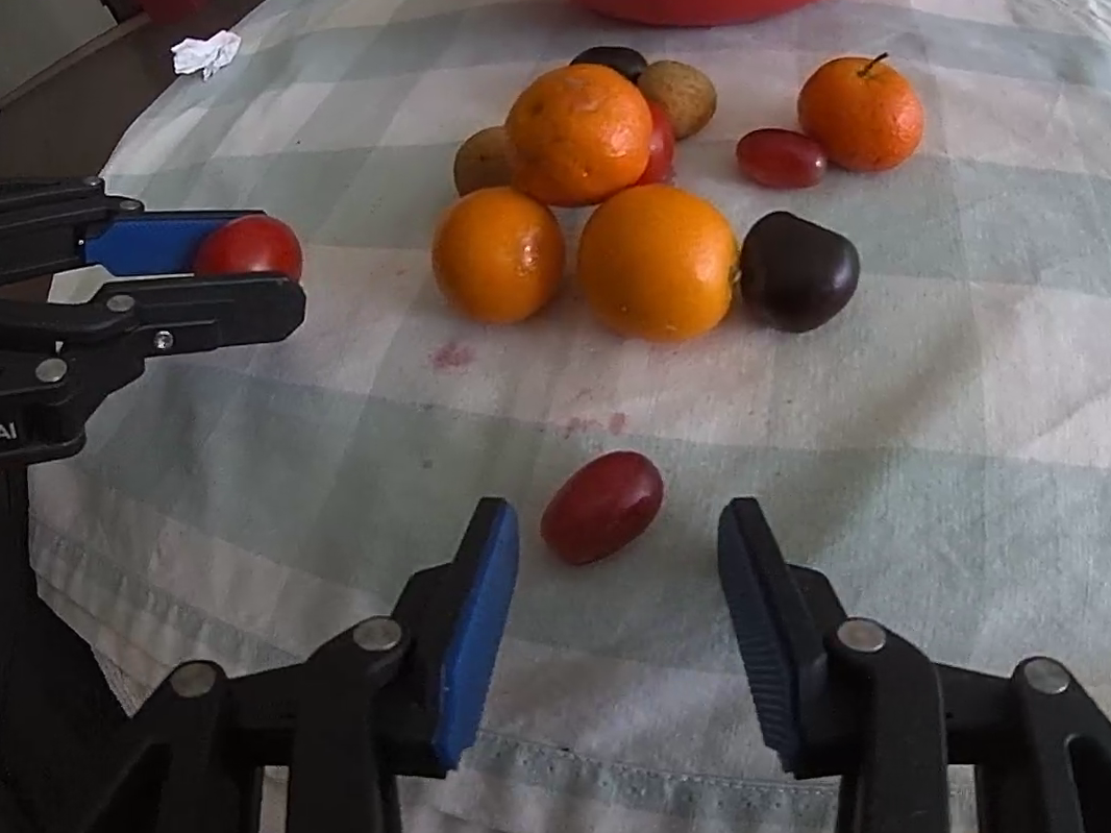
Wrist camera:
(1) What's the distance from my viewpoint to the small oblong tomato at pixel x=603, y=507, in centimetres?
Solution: 12.7 centimetres.
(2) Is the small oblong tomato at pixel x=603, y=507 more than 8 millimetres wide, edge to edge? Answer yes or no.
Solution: Yes.
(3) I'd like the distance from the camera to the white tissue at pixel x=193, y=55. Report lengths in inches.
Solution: 12.1 inches.
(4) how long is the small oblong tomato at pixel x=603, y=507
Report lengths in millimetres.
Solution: 28 millimetres.
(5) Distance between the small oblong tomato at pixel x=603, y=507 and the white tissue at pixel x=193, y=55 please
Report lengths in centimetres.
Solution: 39.0 centimetres.
